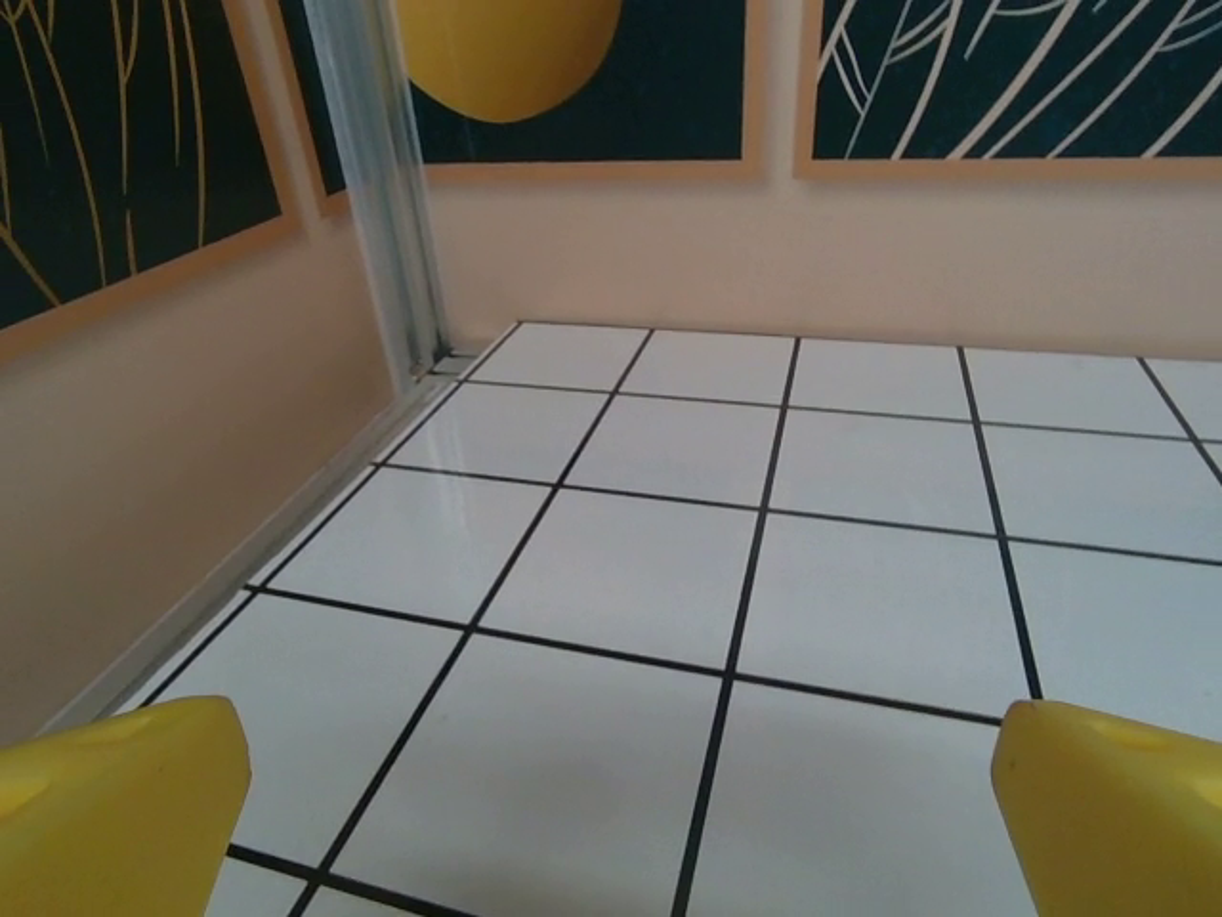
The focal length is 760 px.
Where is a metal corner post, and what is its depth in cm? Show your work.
Pixel: (373, 191)
Edges: (352, 198), (425, 182)
Span in the image = sqrt((425 - 352)^2 + (198 - 182)^2) = 75 px
Physical span: about 5.2 cm
Distance = focal length * physical span / span in the image = 760 * 5.2 / 75 = 52.7 cm
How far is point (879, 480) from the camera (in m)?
0.359
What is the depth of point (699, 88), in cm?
44.8
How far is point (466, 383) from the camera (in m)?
0.477
